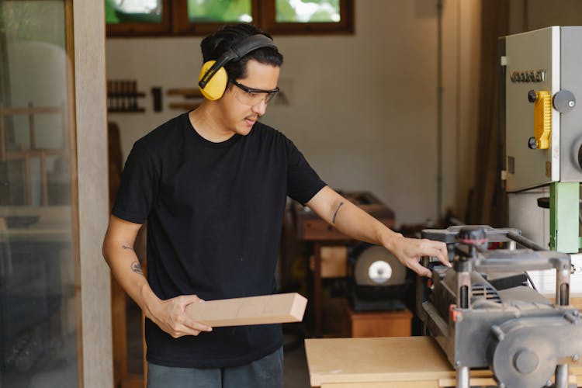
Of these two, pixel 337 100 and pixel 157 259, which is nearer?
pixel 157 259

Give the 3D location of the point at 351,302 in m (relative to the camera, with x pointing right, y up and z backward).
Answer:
(0.32, -0.57, -4.16)

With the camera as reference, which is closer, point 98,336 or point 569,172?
point 569,172

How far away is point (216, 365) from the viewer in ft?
6.82

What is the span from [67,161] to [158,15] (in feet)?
12.3

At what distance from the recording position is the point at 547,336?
1637 mm

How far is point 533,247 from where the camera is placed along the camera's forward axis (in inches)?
73.4

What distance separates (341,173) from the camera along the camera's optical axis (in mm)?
6449

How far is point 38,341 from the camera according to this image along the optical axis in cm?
284

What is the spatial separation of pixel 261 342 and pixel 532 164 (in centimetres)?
91

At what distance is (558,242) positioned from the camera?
85.4 inches

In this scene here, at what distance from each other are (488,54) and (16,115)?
3.58 meters

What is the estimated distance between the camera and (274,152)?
2189 millimetres

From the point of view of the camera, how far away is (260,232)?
2117mm

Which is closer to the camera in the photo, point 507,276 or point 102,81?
point 507,276

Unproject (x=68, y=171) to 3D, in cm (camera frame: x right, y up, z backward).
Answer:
(-84, 8, -296)

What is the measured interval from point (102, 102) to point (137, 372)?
2.09 metres

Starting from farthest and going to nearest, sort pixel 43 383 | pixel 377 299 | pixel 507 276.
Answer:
1. pixel 377 299
2. pixel 43 383
3. pixel 507 276

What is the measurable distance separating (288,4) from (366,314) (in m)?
3.19

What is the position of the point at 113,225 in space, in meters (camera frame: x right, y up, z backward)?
(-0.46, -0.08, -2.02)

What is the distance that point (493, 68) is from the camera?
17.3 ft

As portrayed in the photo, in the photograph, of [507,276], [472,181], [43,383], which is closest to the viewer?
[507,276]

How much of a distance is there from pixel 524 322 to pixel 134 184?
3.30 ft
